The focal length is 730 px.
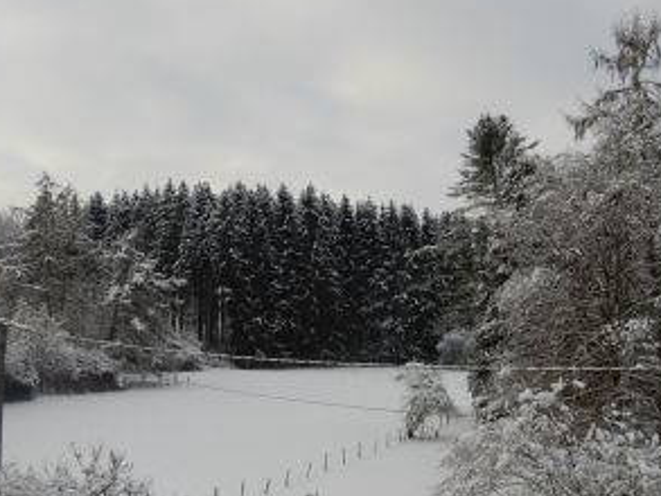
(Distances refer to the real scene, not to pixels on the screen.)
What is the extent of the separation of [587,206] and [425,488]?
1385 centimetres

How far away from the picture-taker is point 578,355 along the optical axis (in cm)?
1858

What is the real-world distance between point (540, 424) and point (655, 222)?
11264 mm

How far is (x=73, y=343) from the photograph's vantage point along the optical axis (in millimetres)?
47608

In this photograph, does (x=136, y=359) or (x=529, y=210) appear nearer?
(x=529, y=210)

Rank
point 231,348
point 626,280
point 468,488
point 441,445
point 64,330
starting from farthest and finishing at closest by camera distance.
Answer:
point 231,348, point 64,330, point 441,445, point 626,280, point 468,488

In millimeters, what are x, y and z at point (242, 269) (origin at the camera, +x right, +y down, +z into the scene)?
(-7872, 2136, 65889)

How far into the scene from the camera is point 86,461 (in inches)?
1131

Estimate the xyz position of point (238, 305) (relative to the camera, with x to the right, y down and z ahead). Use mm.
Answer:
(-8249, 5338, 65255)

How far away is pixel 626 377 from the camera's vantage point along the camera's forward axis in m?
17.6

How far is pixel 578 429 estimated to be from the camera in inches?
588

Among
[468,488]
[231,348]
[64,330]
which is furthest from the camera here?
[231,348]

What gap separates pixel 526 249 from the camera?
20129 mm

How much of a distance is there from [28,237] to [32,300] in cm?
468

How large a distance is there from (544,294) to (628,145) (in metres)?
4.29

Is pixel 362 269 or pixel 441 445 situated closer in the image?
pixel 441 445

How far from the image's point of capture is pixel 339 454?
34.5 m

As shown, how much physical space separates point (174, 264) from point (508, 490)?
60547 mm

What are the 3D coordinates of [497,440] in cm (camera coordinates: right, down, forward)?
(222, 257, 940)

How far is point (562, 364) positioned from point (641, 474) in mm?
10300

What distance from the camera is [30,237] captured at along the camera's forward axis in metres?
51.8

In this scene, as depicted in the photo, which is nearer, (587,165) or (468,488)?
(468,488)

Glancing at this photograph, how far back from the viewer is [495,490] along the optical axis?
30.7 ft
